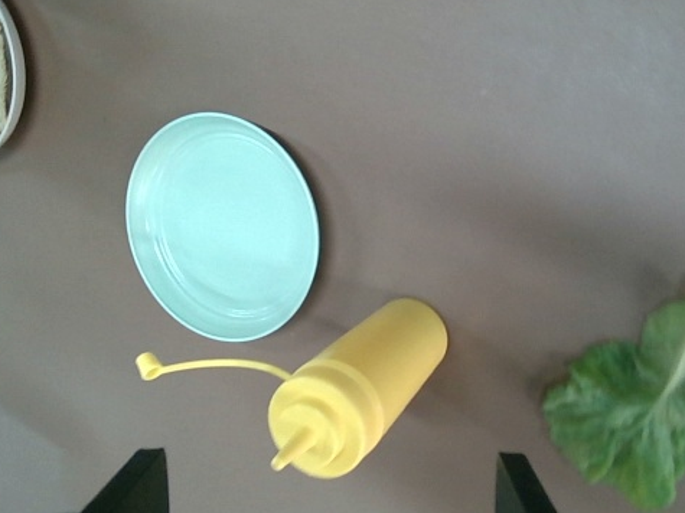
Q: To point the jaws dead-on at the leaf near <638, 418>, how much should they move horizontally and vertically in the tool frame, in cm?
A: right 19.8 centimeters, down 7.5 centimeters
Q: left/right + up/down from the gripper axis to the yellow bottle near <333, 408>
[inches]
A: left 0.4 inches, down 1.5 inches
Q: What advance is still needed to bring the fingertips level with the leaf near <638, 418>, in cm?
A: 21.6 centimeters
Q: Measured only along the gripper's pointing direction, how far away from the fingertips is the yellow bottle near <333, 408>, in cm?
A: 14.2 centimeters
